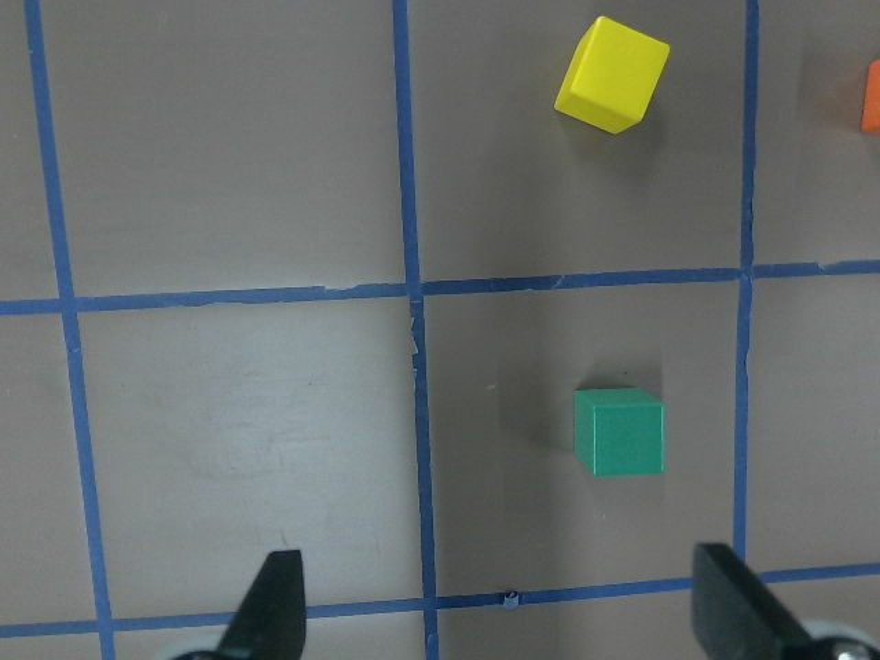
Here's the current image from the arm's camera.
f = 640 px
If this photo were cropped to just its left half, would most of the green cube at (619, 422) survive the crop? no
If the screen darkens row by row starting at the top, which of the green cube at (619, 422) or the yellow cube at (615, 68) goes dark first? the yellow cube
